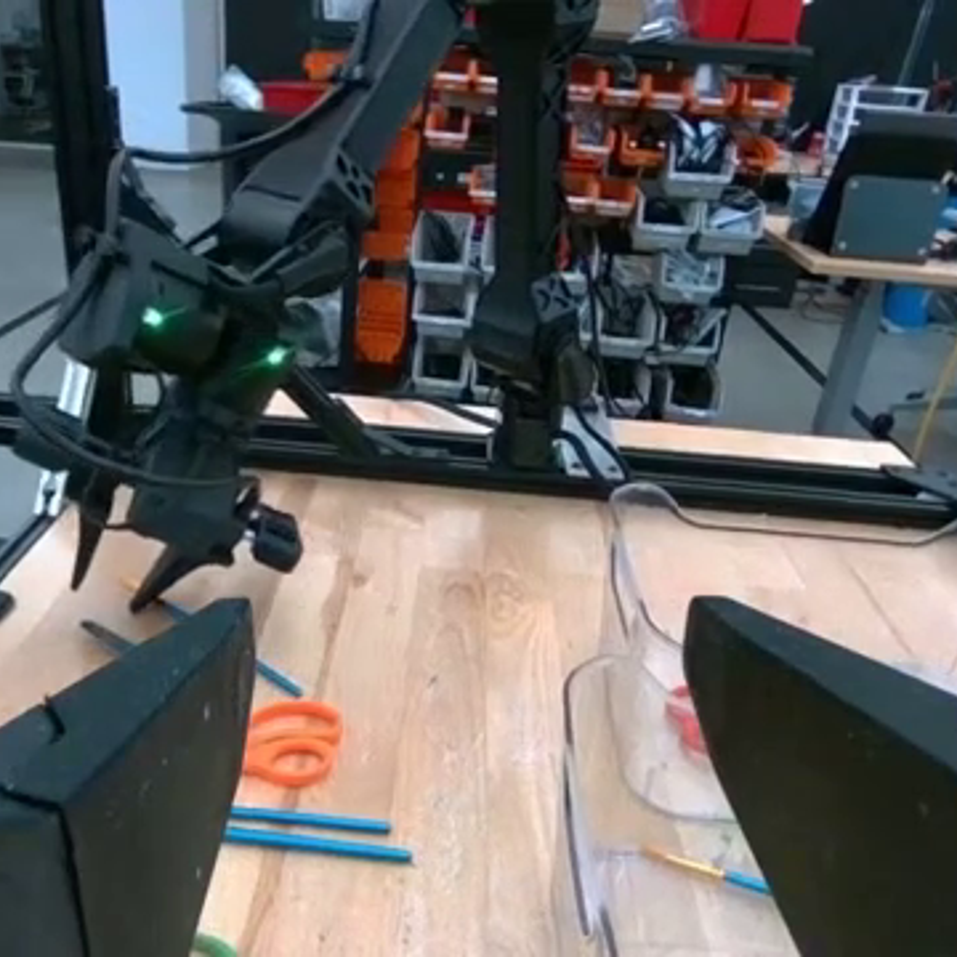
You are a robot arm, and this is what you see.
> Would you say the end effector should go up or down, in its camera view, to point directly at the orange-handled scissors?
down
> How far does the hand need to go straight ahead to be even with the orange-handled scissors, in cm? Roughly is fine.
28
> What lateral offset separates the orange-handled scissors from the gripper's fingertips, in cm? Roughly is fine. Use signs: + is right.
-6
